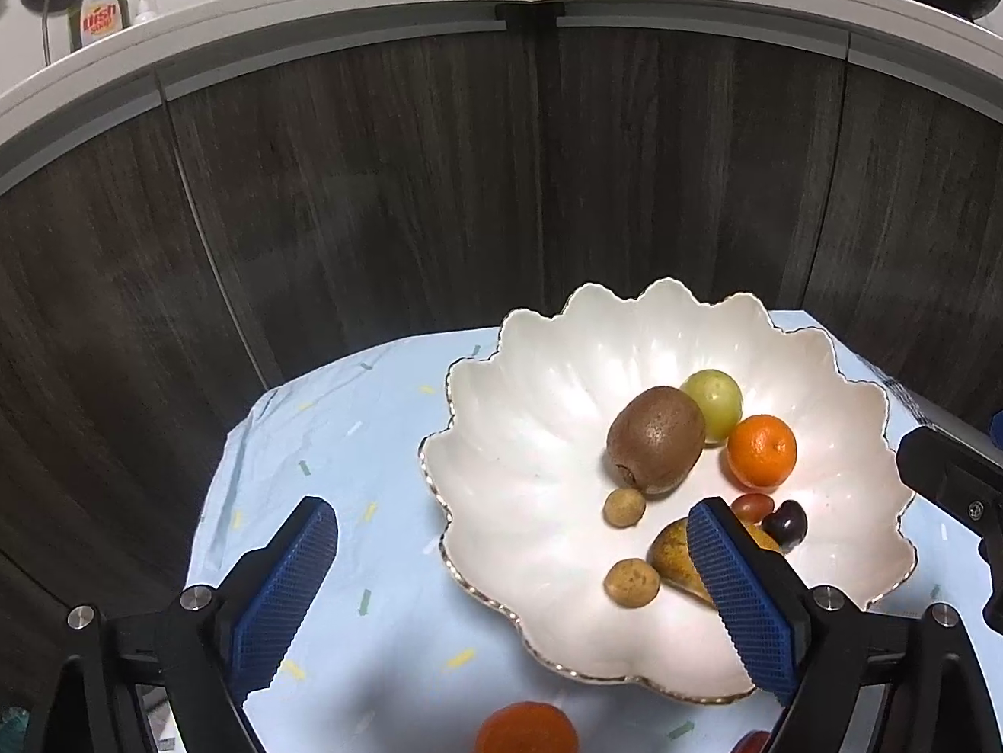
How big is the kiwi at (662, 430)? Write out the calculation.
Real size ~ 6.3 cm
Opposite edges: (621, 483), (690, 397)
Size in the image = sqrt((690 - 621)**2 + (483 - 397)**2) = 110 px
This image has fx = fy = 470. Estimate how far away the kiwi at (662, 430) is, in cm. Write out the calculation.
Distance = focal length * real size / size in the image = 470 * 6.3 / 110 = 26.9 cm
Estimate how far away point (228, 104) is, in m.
0.299
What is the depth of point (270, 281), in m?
0.413
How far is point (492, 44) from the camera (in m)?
0.461
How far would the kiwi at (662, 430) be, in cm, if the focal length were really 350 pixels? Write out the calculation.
Distance = focal length * real size / size in the image = 350 * 6.3 / 110 = 20.0 cm
